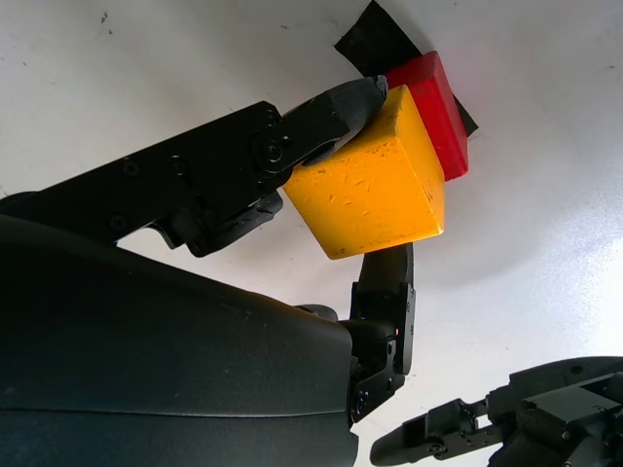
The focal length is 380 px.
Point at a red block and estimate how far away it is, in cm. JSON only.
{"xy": [433, 112], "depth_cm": 15.7}
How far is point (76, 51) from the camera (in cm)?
24.0
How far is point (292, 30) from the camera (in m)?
0.199
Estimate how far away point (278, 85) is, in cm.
22.0
